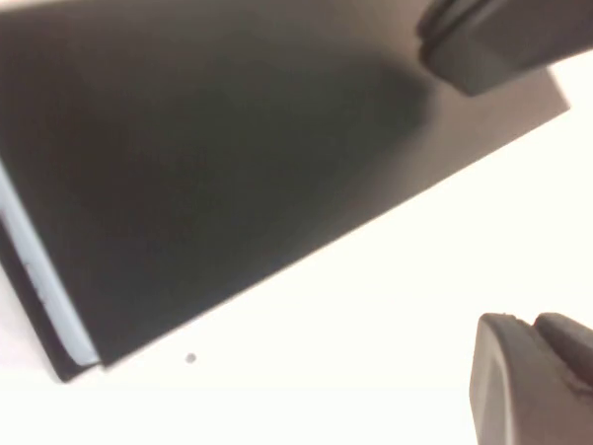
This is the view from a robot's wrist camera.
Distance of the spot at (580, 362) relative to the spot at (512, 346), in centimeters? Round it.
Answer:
Approximately 1 cm.
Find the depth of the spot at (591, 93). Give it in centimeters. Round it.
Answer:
30 cm from the camera.
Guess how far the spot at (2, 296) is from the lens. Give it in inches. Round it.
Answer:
Roughly 6 in.
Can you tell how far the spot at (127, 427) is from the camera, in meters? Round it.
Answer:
Roughly 0.16 m from the viewpoint.
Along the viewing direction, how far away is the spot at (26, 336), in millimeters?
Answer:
Approximately 150 mm.
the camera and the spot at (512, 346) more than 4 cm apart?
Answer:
yes
